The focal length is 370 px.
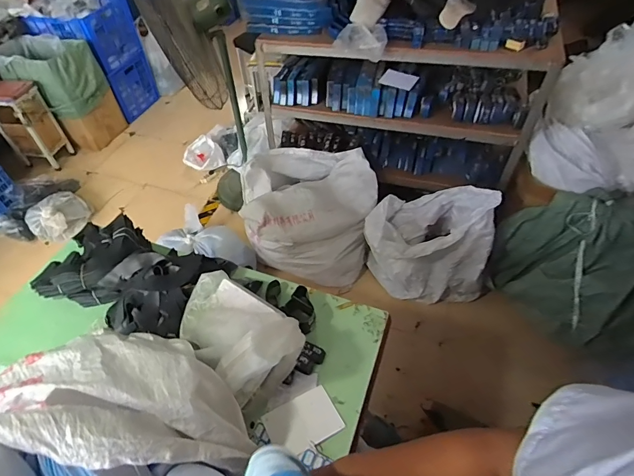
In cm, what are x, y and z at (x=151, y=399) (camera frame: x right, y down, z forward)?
(-27.1, 26.3, 59.0)

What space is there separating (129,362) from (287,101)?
1.333 m

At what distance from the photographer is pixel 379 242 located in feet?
5.361

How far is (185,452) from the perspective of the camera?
587 mm

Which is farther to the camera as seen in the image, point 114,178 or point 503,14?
point 114,178

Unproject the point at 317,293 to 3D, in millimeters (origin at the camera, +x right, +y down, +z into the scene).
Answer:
(-3, 149, 1014)

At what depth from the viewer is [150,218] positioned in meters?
2.267

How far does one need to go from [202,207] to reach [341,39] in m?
1.358

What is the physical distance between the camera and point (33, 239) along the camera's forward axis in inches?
85.01

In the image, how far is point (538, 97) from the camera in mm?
1435

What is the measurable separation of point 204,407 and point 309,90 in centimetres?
138.9

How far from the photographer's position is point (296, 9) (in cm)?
144.5

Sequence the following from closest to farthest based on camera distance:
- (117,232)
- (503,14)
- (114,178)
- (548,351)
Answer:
(117,232)
(503,14)
(548,351)
(114,178)

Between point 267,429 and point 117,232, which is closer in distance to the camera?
point 267,429

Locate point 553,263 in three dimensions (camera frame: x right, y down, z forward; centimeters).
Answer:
(90.0, 10.0, 153.2)

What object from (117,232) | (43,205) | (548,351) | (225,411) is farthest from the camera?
(43,205)

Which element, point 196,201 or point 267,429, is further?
point 196,201

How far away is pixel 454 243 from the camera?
5.153 feet

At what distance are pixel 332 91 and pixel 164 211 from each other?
1.316 metres

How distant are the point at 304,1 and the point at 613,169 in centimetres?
121.5

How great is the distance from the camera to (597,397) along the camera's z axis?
1.102 ft

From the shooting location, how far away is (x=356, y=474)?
46.3 centimetres

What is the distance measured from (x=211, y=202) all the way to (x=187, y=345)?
1.660m
